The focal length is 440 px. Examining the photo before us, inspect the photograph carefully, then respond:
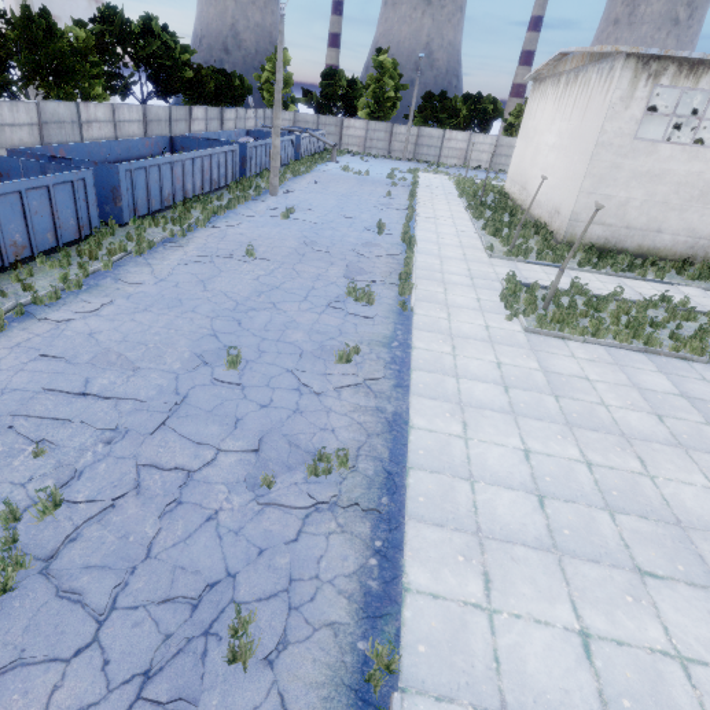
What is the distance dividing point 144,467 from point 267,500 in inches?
73.3

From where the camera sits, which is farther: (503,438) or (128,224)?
(128,224)

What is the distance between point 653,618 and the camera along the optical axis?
5621 mm

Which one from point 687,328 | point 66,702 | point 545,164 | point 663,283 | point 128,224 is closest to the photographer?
point 66,702

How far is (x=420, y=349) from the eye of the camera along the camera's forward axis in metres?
10.5

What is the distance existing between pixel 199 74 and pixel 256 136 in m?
8.68

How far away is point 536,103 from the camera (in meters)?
29.6

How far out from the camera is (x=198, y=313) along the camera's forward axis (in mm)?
10576

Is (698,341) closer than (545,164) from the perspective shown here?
Yes

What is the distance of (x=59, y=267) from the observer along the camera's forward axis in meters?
11.8

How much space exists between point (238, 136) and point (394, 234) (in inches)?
883

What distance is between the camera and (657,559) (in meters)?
6.36

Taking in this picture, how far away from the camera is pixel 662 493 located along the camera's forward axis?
295 inches

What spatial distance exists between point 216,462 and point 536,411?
6121mm

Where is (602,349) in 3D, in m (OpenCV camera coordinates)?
(6.35, -0.21, 11.90)

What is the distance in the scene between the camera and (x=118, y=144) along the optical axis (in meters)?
20.3

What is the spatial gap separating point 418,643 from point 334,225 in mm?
17387

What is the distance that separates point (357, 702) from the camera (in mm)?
4375

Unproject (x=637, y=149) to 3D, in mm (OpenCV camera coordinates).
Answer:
(11965, -8861, 18963)

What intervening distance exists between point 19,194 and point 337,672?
43.0ft

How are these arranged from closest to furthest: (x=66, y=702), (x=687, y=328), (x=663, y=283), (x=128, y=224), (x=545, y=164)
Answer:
(x=66, y=702) → (x=687, y=328) → (x=128, y=224) → (x=663, y=283) → (x=545, y=164)

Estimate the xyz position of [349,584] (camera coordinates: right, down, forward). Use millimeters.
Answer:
(-90, 2635, 5337)

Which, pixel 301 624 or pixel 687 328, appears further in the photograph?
pixel 687 328
